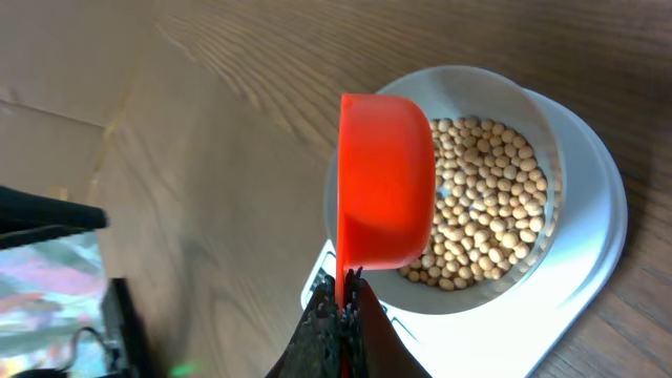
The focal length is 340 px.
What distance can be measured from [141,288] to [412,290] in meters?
0.51

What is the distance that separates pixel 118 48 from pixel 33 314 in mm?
768

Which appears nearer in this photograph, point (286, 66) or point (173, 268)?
point (286, 66)

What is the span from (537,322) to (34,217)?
0.850ft

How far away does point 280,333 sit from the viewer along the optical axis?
1.053 ft

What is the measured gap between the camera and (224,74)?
48.2 cm

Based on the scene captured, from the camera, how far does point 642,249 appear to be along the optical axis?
0.554ft

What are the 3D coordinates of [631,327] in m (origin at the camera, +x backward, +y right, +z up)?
(-0.166, 0.147, -0.069)

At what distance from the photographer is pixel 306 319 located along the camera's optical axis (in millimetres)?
74

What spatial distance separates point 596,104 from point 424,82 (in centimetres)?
10.4

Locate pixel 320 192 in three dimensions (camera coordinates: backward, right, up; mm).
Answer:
(-319, -11, -5)

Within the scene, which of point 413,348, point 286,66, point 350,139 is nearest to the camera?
point 350,139

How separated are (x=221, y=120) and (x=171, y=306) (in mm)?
263

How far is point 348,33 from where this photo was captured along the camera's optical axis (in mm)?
333

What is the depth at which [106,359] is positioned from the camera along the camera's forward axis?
1.590 ft

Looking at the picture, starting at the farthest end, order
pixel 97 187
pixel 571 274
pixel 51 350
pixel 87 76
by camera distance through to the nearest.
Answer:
pixel 51 350 > pixel 97 187 > pixel 87 76 > pixel 571 274

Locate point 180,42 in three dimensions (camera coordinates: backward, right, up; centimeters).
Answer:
(-61.3, -27.7, 26.2)

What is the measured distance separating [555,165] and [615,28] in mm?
125

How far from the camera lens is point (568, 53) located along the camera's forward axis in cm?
20.5

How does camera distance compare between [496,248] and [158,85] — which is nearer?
[496,248]

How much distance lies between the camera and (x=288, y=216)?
343mm

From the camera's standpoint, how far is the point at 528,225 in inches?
6.43

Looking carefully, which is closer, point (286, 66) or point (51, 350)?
point (286, 66)
